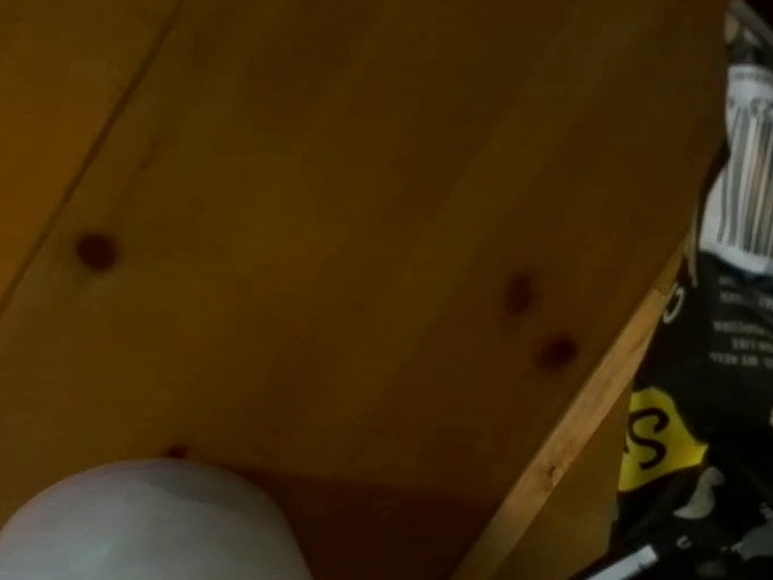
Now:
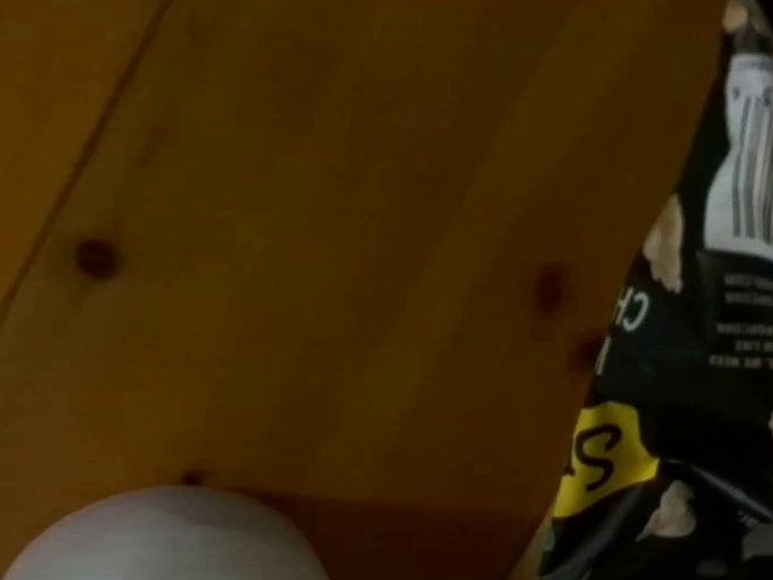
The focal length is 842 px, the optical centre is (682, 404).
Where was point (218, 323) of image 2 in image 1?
[207, 314]
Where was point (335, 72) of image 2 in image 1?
[327, 89]
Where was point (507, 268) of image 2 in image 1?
[481, 274]
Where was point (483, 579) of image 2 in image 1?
[444, 555]
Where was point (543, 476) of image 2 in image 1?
[504, 465]
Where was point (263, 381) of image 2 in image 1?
[246, 368]
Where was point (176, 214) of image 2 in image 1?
[172, 214]
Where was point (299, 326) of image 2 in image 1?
[283, 319]
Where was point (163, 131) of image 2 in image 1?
[163, 137]
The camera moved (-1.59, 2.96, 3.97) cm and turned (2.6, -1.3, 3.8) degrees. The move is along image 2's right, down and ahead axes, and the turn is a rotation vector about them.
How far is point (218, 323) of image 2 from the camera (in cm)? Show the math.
Match in image 1: (207, 314)
Lens distortion: small
Corrected for the turn = (207, 314) rotated by (-2.6, 1.3, -3.8) degrees = (230, 384)
Parallax in y = 384 - 323 = 61 px
Pixels from centre = 384 - 404 = -20 px
Depth = (focal length · move down - pixels from centre · move ahead) / parallax = (842 · 2.96 - (-20) · 3.97) / 61 = (2492.32 - (-79.4)) / 61 = 2571.72 / 61 = 42.2 cm
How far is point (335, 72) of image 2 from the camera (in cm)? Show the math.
Match in image 1: (327, 89)
Lens distortion: small
Corrected for the turn = (327, 89) rotated by (-2.6, 1.3, -3.8) degrees = (336, 157)
Parallax in y = 157 - 72 = 85 px
Pixels from centre = 157 - 404 = -247 px
Depth = (focal length · move down - pixels from centre · move ahead) / parallax = (842 · 2.96 - (-247) · 3.97) / 85 = (2492.32 - (-980.59)) / 85 = 3472.91 / 85 = 40.9 cm
